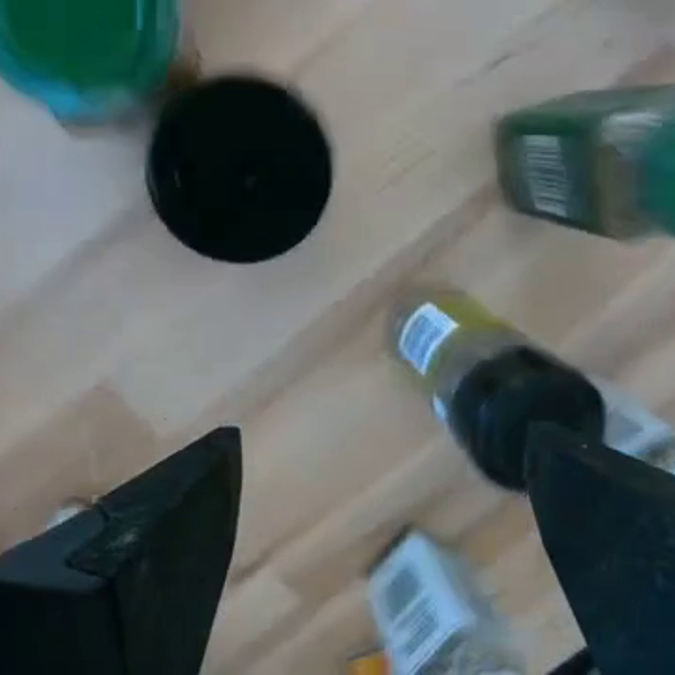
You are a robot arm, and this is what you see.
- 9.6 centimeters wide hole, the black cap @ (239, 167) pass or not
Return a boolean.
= true
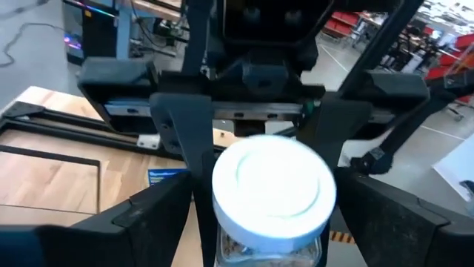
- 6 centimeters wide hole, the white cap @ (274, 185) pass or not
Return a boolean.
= true
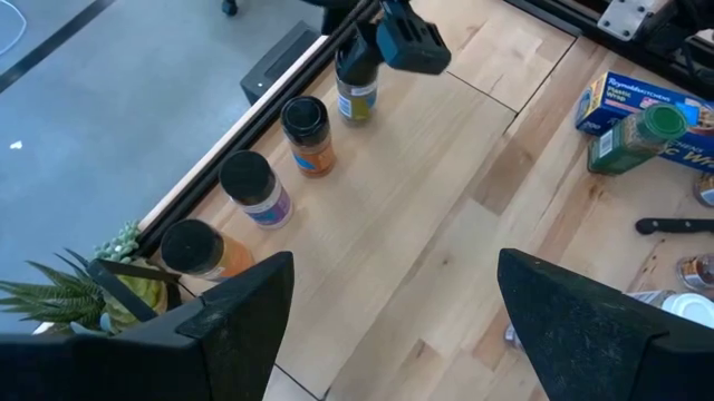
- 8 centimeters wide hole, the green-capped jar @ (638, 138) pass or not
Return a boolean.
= true
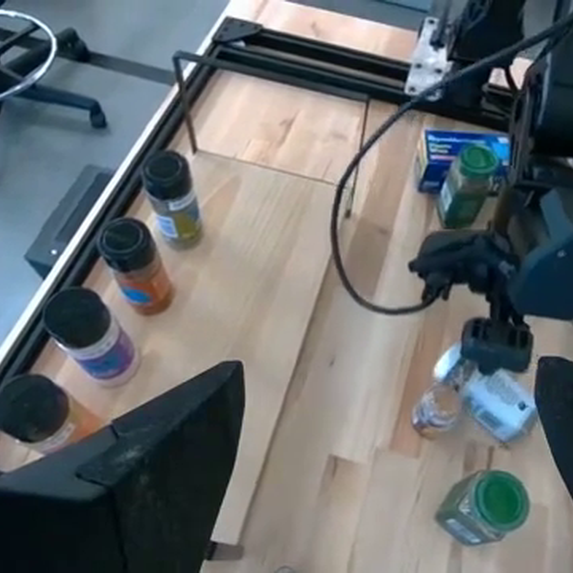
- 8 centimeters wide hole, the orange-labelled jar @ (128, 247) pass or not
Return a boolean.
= true
